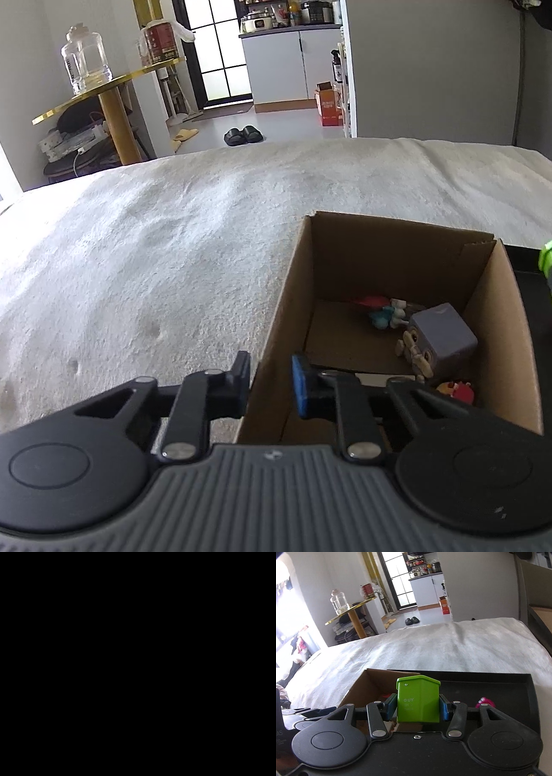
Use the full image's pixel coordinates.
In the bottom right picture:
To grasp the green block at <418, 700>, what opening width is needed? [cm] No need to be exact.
Roughly 4 cm.
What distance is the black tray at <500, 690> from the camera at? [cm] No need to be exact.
It's roughly 25 cm from the lens.
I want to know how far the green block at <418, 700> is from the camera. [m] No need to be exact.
Roughly 0.11 m from the viewpoint.
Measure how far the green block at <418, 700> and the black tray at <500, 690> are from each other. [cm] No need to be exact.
About 24 cm.
